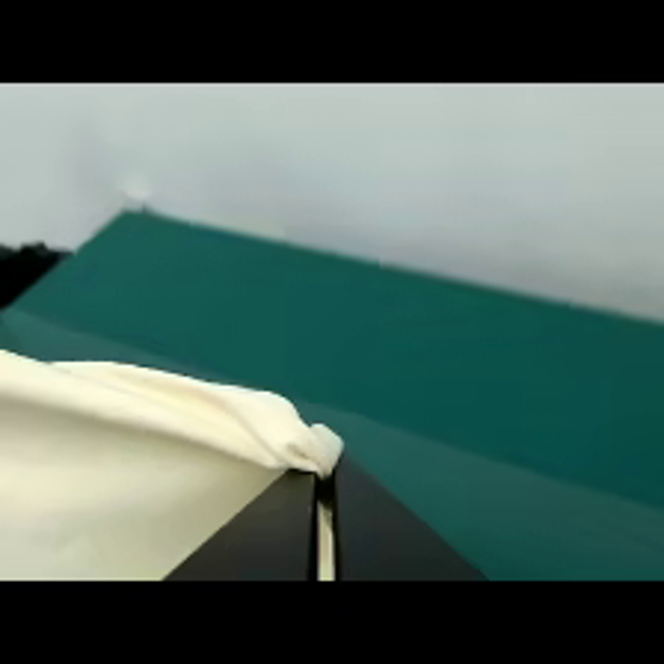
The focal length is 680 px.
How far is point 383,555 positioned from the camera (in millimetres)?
113

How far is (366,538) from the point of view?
0.120 metres

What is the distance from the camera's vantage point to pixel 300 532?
12.0 centimetres

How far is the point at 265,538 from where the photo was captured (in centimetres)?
11.7

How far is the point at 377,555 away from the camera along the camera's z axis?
0.113 m

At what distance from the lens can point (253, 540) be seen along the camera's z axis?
116 mm

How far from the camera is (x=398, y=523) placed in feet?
0.410

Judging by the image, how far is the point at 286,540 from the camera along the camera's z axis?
0.117 m

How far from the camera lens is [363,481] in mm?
148
